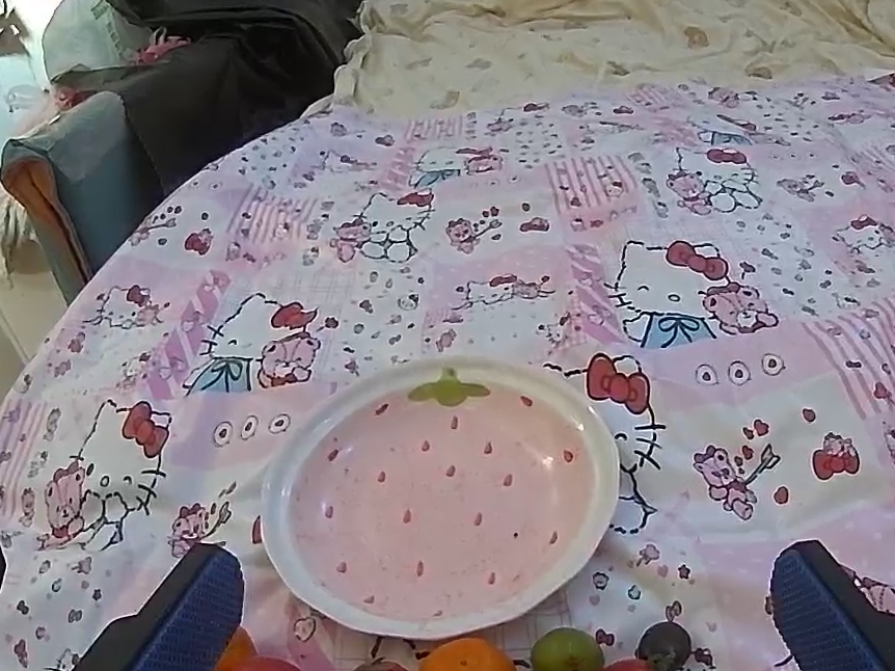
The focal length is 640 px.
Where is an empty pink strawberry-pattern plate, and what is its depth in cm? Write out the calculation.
Pixel: (441, 506)
Opposite edges: (264, 546), (616, 449)
Size in pixels = sqrt((616 - 264)^2 + (546 - 449)^2) = 365 px
Real size: about 19.7 cm
Depth = focal length * real size / size in pixels = 640 * 19.7 / 365 = 34.5 cm
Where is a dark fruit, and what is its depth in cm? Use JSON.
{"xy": [665, 646], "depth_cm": 25.6}
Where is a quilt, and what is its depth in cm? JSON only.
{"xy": [843, 319], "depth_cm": 39.3}
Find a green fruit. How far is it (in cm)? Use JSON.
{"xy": [567, 656], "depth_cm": 25.2}
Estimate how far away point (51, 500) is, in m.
0.36
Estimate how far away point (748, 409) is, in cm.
36.0
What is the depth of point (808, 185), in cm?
56.2
